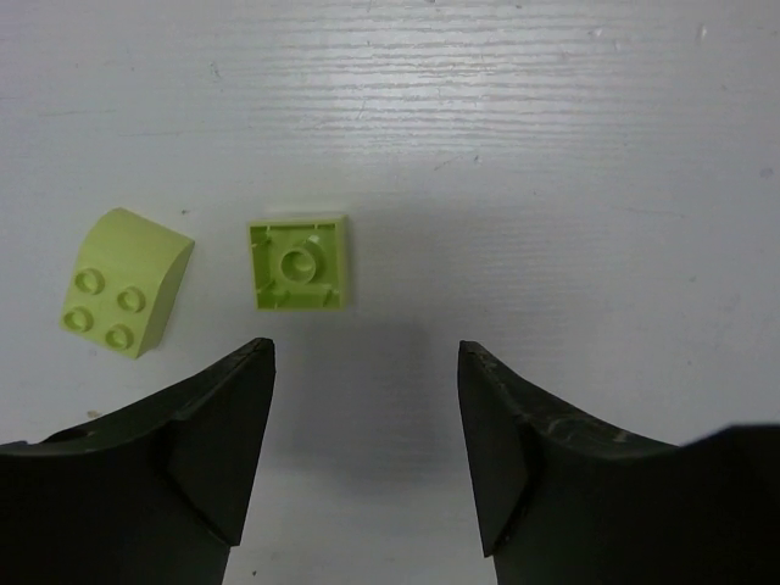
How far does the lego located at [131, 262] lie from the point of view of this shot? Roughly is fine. approximately 0.17 metres
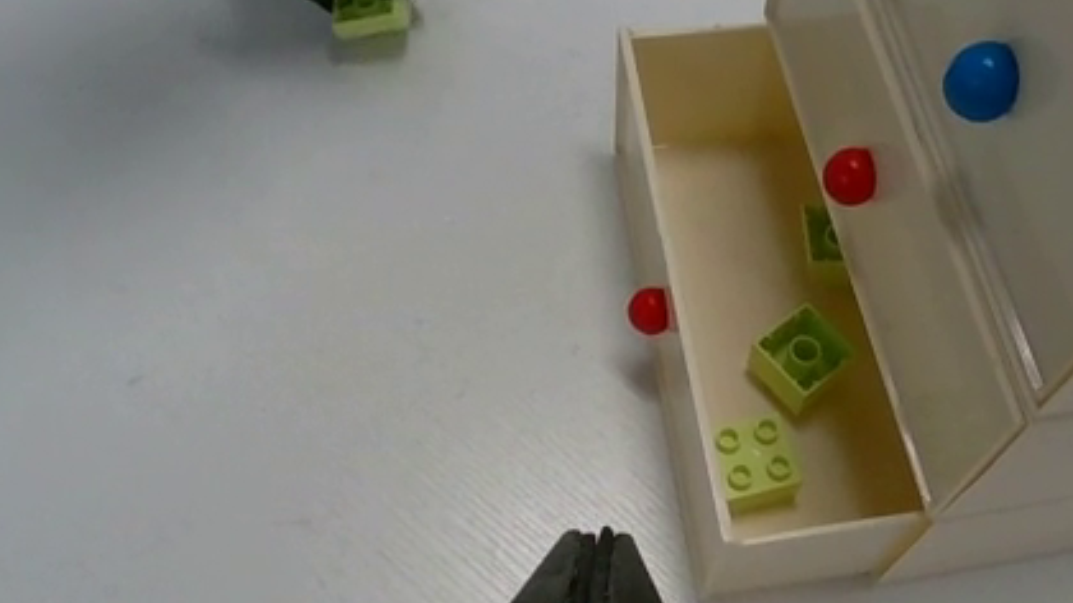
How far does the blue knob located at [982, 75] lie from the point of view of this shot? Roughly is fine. approximately 0.24 metres
